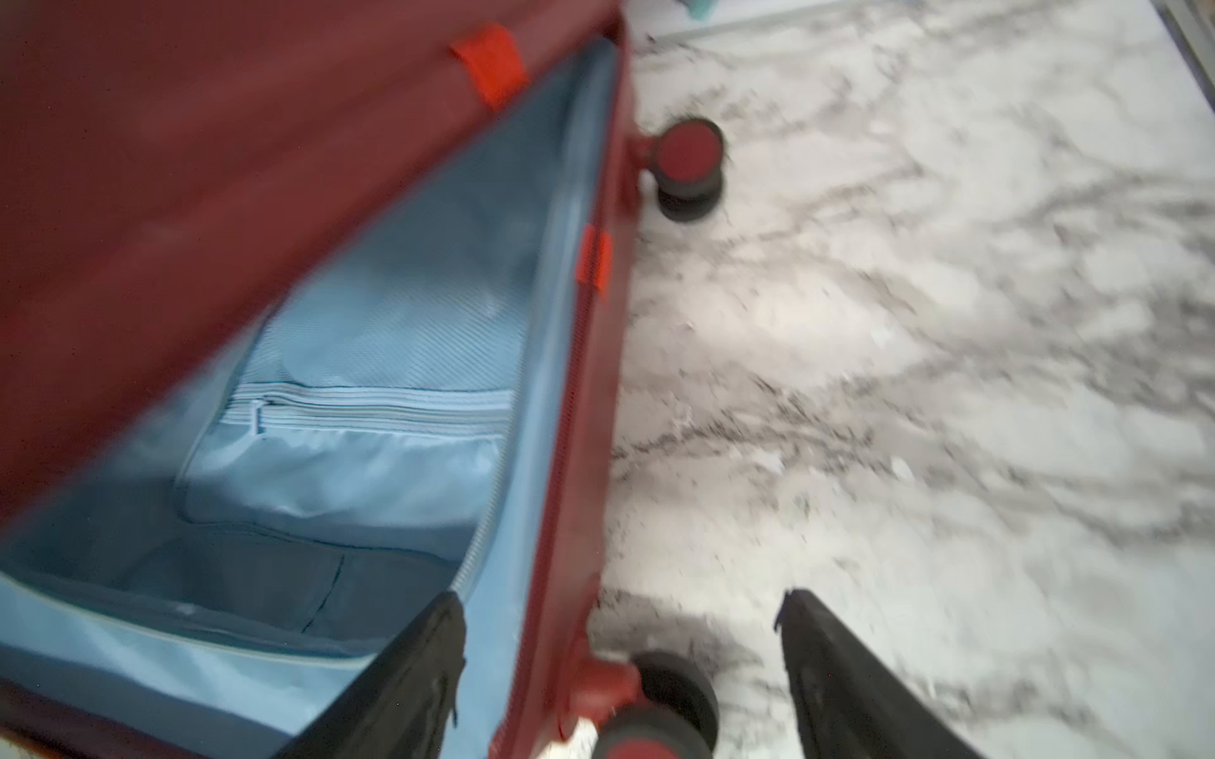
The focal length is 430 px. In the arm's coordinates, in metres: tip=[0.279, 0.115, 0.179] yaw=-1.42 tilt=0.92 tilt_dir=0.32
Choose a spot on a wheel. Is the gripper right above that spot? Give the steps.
Wheel: pixel (647, 731)
Where the gripper would land: (674, 603)
Error right in the image ≈ -0.010 m
Error up in the image ≈ -0.044 m
Image right, in the arm's axes = (cos(yaw), sin(yaw)) = (cos(-1.42), sin(-1.42)) = (0.150, -0.989)
Image up, in the arm's axes = (-sin(yaw), cos(yaw)) = (0.989, 0.150)
Move = error right · image right + error up · image up = -0.010 · (0.150, -0.989) + (-0.044) · (0.989, 0.150) = (-0.045, 0.003) m
New position = tip + move = (0.279, 0.115) + (-0.045, 0.003) = (0.234, 0.118) m
Length of the move = √((-0.045)² + 0.003²) = 0.045 m
Lined up (within 0.02 m)? 0.045 ≥ 0.02, so no
